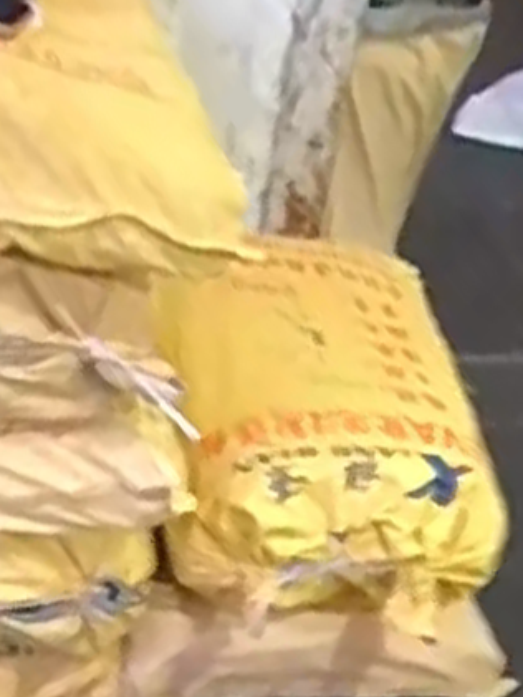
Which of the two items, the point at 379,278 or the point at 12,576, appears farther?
the point at 379,278

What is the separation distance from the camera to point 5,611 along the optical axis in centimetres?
133.7

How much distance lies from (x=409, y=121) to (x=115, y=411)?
0.973 meters

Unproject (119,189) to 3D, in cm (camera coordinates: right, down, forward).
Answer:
(-13.3, -14.8, 123.1)

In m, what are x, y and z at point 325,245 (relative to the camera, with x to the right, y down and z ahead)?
(0.086, -0.139, 1.823)

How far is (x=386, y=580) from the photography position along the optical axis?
143.5 centimetres

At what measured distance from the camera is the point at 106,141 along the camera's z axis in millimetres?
1214

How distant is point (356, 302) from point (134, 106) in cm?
55.0

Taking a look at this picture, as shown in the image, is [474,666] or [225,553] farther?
[474,666]

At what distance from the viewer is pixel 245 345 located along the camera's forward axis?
1.694m

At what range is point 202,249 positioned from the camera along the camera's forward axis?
3.843ft

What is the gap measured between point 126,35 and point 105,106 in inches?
3.20

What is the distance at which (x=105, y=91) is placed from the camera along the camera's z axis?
1.218 meters

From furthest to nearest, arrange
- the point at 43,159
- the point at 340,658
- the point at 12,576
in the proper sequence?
the point at 340,658
the point at 12,576
the point at 43,159

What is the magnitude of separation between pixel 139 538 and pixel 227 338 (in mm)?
401

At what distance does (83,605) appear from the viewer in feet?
4.475

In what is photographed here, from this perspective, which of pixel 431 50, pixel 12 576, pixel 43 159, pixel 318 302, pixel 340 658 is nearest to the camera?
pixel 43 159

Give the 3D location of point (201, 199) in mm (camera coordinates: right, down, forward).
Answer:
(-59, -141, 1258)

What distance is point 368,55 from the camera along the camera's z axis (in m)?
1.941

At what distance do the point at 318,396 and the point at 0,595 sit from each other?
17.42 inches

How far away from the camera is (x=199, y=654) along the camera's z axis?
1.426 metres

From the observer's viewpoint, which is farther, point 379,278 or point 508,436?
point 508,436

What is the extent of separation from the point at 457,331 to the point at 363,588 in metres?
0.965
